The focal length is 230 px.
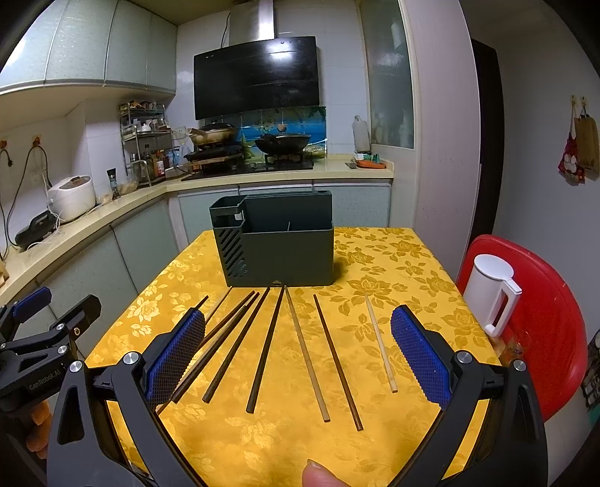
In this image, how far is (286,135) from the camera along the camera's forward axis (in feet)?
3.703

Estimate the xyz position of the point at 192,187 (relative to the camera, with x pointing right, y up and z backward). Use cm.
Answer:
(-54.6, 30.3, -108.9)

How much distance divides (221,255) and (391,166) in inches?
36.33

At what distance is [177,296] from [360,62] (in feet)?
5.608

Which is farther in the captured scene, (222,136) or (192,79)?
(192,79)

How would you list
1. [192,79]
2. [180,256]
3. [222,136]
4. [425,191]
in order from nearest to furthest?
[180,256] → [425,191] → [222,136] → [192,79]

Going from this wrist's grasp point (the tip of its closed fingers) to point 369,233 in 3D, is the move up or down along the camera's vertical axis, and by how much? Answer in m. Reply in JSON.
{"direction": "up", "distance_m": 0.070}

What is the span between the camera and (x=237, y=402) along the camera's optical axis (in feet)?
0.725

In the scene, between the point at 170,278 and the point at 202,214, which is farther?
the point at 202,214

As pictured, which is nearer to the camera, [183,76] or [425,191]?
[425,191]

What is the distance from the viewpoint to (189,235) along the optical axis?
122.0cm

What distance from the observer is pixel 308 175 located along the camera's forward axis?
103.7cm

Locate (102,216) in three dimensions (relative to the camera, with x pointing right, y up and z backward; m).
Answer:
(-0.781, 0.118, -0.674)

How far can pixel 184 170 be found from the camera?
1.363 metres

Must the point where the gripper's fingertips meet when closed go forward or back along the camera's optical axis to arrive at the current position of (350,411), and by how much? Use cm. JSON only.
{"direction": "forward", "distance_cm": 7.5}

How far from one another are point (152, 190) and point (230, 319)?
41.21 inches

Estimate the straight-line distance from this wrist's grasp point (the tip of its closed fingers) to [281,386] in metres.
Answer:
0.177

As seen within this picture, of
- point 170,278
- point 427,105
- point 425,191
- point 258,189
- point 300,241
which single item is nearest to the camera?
point 300,241

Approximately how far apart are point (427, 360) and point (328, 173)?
1.031 m

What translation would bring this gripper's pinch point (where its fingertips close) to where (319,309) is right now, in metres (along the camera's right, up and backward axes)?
(0.034, -0.068, -0.241)

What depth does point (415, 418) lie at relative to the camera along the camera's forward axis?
179 millimetres

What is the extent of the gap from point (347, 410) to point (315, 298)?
8.25 inches

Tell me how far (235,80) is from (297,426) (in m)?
1.653

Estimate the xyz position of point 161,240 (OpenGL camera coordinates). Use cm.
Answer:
(-73.0, 3.1, -108.4)

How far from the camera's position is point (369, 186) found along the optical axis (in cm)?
104.1

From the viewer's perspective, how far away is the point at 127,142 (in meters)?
1.079

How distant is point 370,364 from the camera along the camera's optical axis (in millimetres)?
262
